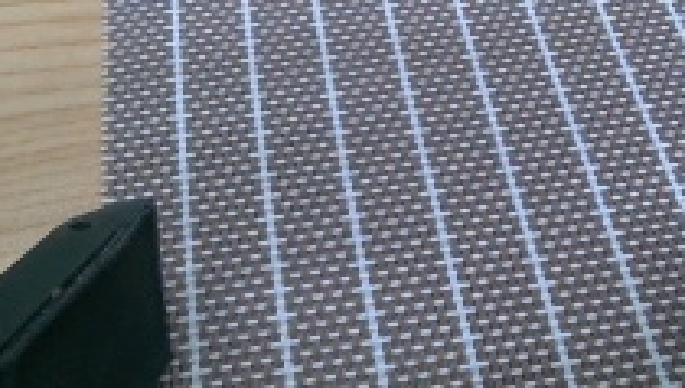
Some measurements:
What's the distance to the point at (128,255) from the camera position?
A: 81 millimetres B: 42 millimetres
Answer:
A
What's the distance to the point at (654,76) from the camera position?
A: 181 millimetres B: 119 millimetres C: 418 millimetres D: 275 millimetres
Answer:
B
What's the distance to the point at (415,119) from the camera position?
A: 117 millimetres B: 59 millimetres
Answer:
A
